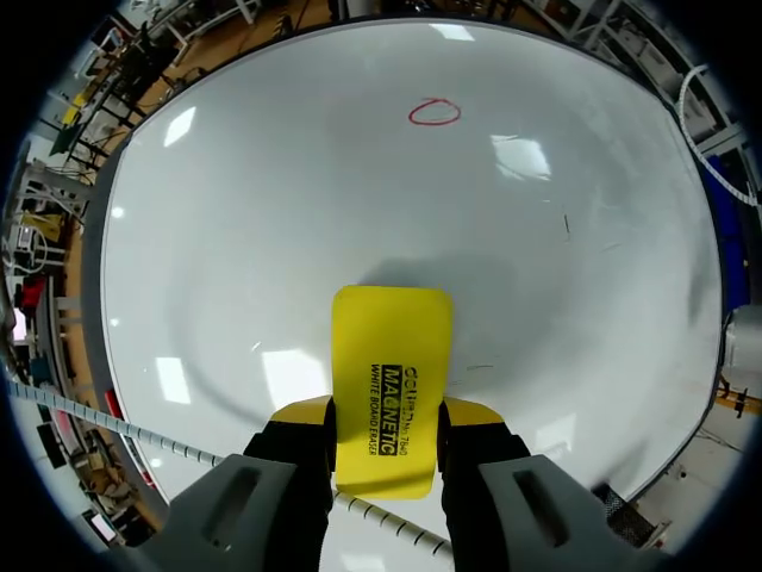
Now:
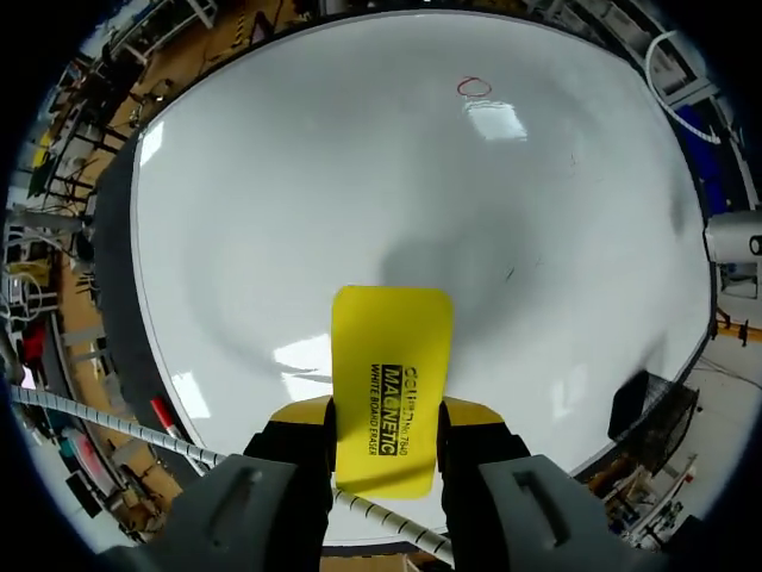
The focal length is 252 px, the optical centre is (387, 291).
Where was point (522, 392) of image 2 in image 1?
[419, 504]
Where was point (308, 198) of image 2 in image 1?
[211, 254]
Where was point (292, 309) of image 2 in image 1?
[192, 362]
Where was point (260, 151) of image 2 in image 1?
[188, 191]
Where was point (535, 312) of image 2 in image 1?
hidden
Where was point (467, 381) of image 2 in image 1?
hidden
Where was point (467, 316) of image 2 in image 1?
hidden
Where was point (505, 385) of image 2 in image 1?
hidden
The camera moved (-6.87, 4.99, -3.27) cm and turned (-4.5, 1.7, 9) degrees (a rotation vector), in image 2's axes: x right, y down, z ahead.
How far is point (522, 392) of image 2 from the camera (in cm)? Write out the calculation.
Match in image 1: (419, 504)
Lens distortion: too large to triangulate
Estimated depth ≈ 17.1 cm
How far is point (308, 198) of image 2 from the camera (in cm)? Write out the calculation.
Match in image 1: (211, 254)
Lens distortion: too large to triangulate
Estimated depth ≈ 16.4 cm
